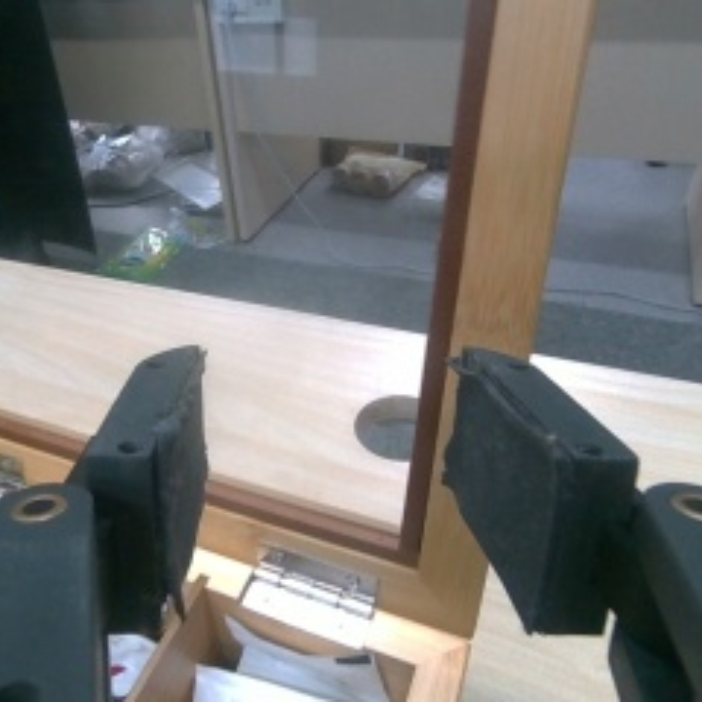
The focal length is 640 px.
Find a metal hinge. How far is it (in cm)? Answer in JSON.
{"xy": [308, 592], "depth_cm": 19.0}
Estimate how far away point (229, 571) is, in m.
0.20
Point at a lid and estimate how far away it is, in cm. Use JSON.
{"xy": [19, 340], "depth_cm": 23.1}
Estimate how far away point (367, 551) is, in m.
0.18
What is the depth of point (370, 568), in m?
0.18
